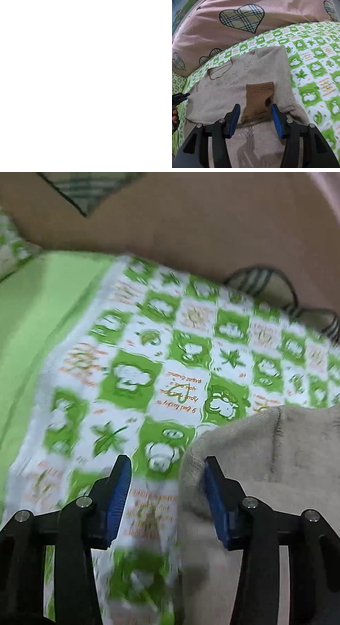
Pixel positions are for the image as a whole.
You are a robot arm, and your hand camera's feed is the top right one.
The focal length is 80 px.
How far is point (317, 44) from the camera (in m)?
0.158
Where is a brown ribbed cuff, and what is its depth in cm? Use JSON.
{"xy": [260, 98], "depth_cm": 14.1}
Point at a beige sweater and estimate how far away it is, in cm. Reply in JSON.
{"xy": [243, 83], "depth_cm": 21.0}
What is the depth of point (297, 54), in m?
0.178
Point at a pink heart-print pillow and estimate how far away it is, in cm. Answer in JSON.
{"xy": [230, 32], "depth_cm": 31.1}
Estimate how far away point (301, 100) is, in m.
0.124
